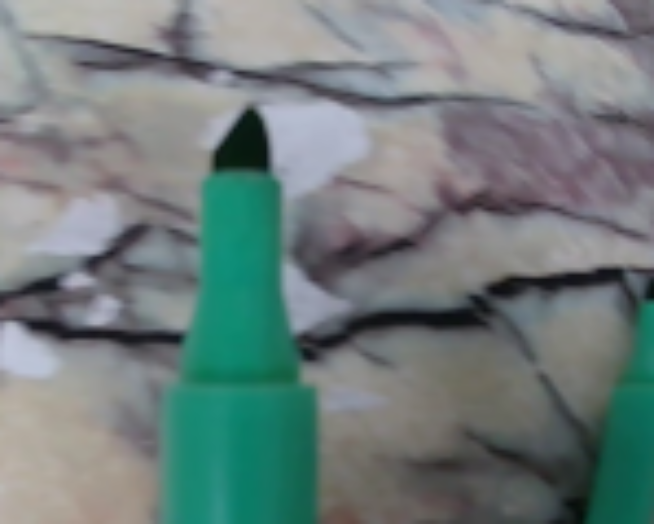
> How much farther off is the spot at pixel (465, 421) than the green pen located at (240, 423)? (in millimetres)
88 mm
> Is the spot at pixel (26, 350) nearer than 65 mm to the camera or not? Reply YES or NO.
NO
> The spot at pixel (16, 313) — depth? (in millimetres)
144 mm
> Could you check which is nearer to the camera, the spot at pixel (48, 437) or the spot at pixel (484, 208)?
the spot at pixel (48, 437)
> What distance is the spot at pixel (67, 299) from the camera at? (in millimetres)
146 mm
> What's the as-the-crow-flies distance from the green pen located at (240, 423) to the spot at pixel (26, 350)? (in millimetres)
102 mm
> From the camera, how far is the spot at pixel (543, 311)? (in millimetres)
153 mm
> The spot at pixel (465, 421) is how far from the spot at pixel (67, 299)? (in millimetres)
88 mm
